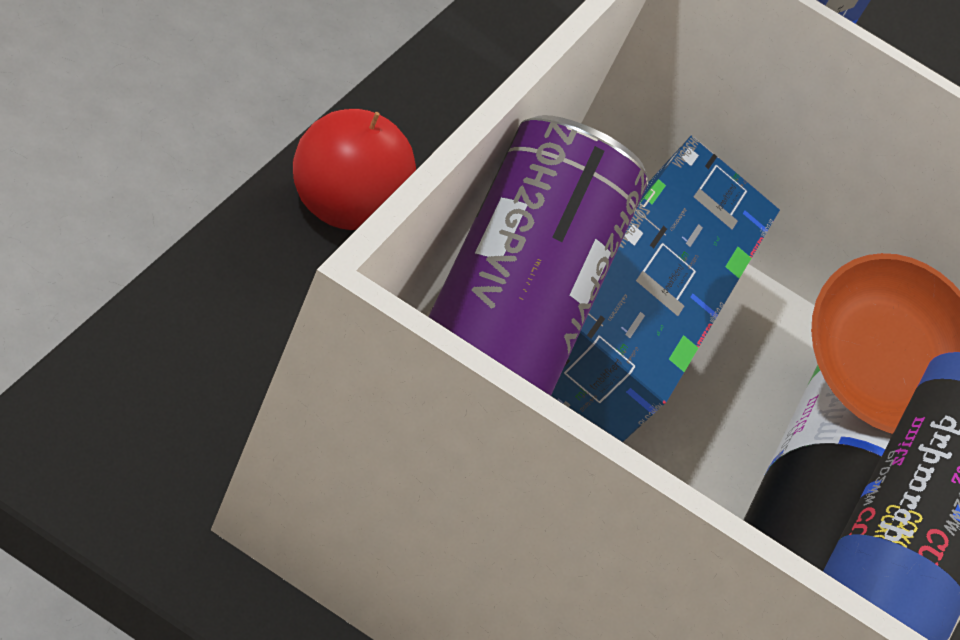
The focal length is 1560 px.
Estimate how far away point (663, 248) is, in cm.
81.3
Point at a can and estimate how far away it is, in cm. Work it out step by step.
Position in the image: (541, 246)
Edge pixels: (476, 216), (604, 277)
Size in the image = √((604 − 476)² + (277 − 216)²) = 142 px
Real size ≈ 6.5 cm
Distance from the camera = focal length × real size ÷ size in the image = 1560 × 6.5 ÷ 142 = 71.4 cm
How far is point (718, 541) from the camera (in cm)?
56.5
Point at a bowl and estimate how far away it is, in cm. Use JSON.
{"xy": [883, 332], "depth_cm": 78.6}
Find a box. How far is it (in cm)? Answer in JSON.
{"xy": [663, 289], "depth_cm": 79.3}
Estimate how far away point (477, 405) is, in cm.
58.0
